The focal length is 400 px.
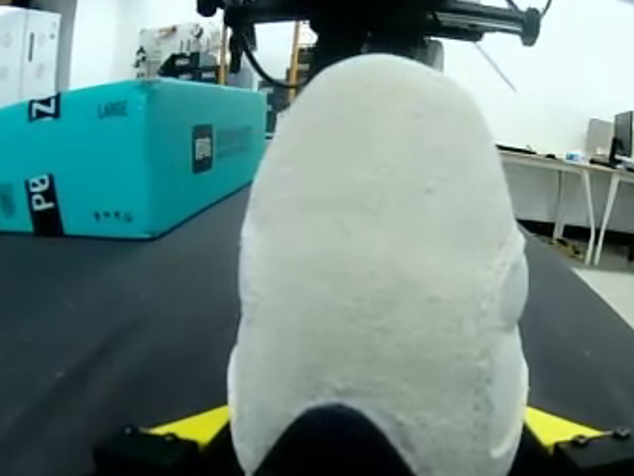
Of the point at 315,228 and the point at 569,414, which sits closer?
the point at 315,228

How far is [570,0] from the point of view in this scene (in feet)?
7.691

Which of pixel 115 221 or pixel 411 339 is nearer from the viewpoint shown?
pixel 411 339

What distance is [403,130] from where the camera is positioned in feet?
0.203

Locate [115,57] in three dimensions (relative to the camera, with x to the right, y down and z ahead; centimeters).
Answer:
(-195.8, -172.7, 314.5)

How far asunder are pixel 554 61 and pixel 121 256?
3.361 metres

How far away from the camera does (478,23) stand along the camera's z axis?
144 mm

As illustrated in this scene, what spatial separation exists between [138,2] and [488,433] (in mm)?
4087

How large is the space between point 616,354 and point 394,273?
217 millimetres

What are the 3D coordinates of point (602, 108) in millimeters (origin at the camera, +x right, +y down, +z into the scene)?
(2348, -1172, 2578)

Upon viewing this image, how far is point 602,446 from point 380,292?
0.195 feet

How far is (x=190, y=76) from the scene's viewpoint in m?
2.661

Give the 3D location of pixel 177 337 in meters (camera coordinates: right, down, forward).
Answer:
(-0.080, 0.054, 0.209)

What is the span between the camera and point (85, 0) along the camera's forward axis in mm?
2593

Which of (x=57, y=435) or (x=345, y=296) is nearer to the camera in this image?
(x=345, y=296)

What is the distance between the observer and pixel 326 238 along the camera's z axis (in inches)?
2.60

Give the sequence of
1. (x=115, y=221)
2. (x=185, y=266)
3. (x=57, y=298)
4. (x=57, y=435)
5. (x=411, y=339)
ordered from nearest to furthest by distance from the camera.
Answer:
(x=411, y=339) → (x=57, y=435) → (x=57, y=298) → (x=185, y=266) → (x=115, y=221)

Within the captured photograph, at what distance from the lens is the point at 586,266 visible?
7.882 feet

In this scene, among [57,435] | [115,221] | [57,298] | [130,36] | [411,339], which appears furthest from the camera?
[130,36]

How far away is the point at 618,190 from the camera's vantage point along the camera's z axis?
265.7 centimetres

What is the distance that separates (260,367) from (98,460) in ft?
0.139

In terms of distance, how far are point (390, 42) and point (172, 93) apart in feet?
0.944

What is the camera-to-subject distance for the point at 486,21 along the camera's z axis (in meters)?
0.141
